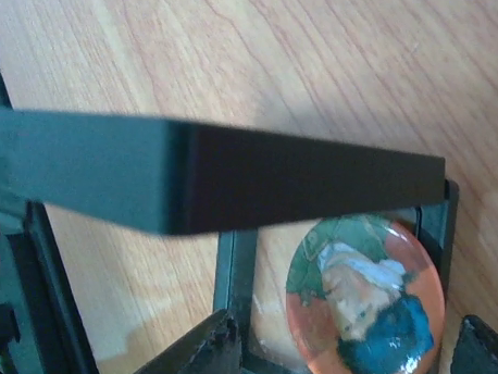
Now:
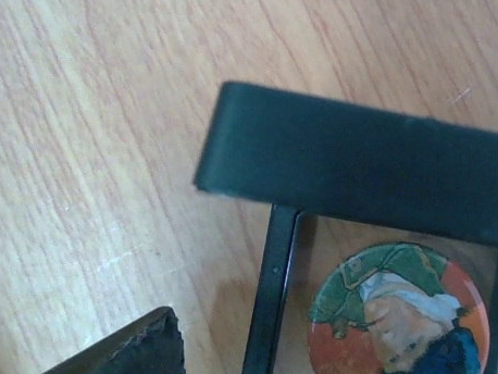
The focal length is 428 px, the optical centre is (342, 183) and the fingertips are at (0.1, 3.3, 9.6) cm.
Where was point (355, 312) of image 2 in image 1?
[315, 282]
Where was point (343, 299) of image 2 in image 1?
[305, 270]
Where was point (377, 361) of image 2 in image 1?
[335, 329]
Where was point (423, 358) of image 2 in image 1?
[373, 327]
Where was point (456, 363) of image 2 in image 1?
[405, 334]
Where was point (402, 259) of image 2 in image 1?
[349, 228]
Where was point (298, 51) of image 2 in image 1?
[270, 66]
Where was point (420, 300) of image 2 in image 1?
[366, 268]
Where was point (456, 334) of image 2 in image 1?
[403, 302]
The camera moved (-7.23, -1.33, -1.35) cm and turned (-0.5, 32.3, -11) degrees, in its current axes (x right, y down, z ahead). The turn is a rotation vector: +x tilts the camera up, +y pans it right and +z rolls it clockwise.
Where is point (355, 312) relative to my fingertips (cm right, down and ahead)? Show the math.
In image 1: (315, 282)
Lens distortion: small
Corrected for the turn = (315, 282) rotated by (0.5, -32.3, 11) degrees = (9, 266)
Parallax in x = 9 − 355 = -346 px
Pixels from centre = 9 − 342 = -333 px
Depth = (focal length × move right − pixels from centre × move ahead) ÷ parallax = (428 × (-7.23) − (-333) × (-1.35)) ÷ (-346) = (-3094.44 − 449.55) ÷ (-346) = -3543.99 ÷ (-346) = 10.2 cm
Right of the camera = (x − centre x) × depth ÷ focal length = (355 − 342) × 10.2 ÷ 428 = 0.3 cm
Down from the camera = (y − centre y) × depth ÷ focal length = (312 − 183) × 10.2 ÷ 428 = 3.1 cm
Offset = (right, down, depth) − fingertips = (0.3, 3.1, 10.2) − (0.1, 3.3, 9.6) = (0.2, -0.2, 0.6) cm
If I closed now, would that point be between the fingertips? maybe
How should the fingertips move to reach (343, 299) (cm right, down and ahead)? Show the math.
In image 1: (305, 270)
Lens distortion: small
Corrected for the turn = (305, 270) rotated by (0.5, -32.3, 11) degrees = (-4, 250)
Parallax in x = -4 − 343 = -347 px
Pixels from centre = -4 − 342 = -346 px
Depth = (focal length × move right − pixels from centre × move ahead) ÷ parallax = (428 × (-7.23) − (-346) × (-1.35)) ÷ (-347) = (-3094.44 − 467.1) ÷ (-347) = -3561.54 ÷ (-347) = 10.3 cm
Right of the camera = (x − centre x) × depth ÷ focal length = (343 − 342) × 10.3 ÷ 428 = 0.0 cm
Down from the camera = (y − centre y) × depth ÷ focal length = (299 − 183) × 10.3 ÷ 428 = 2.8 cm
Offset = (right, down, depth) − fingertips = (0.0, 2.8, 10.3) − (0.1, 3.3, 9.6) = (-0.1, -0.5, 0.7) cm
If I closed now, would that point be between the fingertips? maybe
